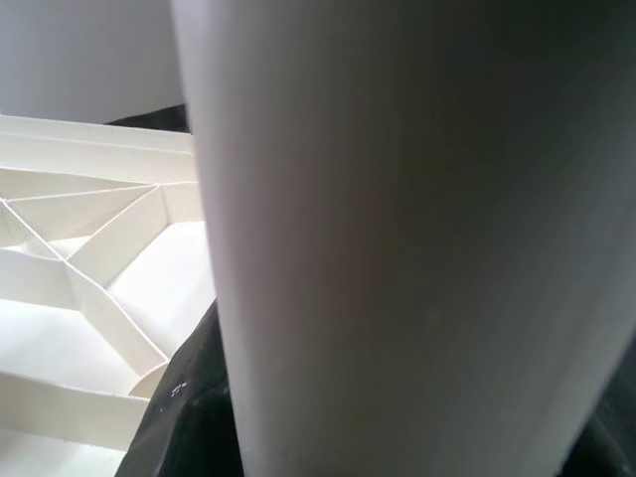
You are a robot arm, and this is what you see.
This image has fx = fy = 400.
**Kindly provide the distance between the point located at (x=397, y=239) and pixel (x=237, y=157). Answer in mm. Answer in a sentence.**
The distance of the point located at (x=397, y=239) from pixel (x=237, y=157) is about 20 millimeters.

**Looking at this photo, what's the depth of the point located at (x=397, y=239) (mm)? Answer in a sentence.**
The point located at (x=397, y=239) lies at roughly 45 millimeters from the camera.

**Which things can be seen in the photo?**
A large blurry grey cylindrical or tapered object, a white structure with raised ribs, and some shiny black material are in view.

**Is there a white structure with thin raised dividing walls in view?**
Yes, on the left side.

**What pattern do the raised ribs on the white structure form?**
The ribs cross at angles, dividing the surface into triangular and other angular compartments.

